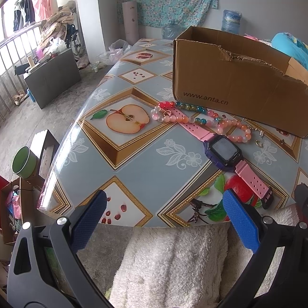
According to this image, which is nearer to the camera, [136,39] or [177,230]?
[177,230]

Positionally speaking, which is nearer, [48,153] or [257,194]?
[257,194]

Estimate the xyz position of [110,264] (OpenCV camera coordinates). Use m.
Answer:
(-0.198, 0.474, 0.473)

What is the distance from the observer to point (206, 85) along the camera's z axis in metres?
0.195

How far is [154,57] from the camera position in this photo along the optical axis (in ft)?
1.220

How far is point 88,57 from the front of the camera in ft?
5.039

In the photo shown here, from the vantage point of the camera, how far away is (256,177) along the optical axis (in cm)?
15.3

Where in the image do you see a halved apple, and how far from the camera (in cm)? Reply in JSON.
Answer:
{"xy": [126, 118], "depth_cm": 22.9}

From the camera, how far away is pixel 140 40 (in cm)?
54.8

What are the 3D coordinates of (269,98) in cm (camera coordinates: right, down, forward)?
(18.7, -9.0, 16.8)

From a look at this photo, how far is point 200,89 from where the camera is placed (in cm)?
20.7

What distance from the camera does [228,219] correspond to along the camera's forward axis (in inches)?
5.54

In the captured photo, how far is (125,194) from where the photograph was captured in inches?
6.41

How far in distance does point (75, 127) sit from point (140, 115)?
11.9 centimetres

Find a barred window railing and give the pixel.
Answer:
(0,71)

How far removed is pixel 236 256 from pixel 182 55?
29.0cm

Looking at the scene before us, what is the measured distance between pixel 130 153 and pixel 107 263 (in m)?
0.579

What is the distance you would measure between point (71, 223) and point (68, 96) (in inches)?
57.59

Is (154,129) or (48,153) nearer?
(154,129)
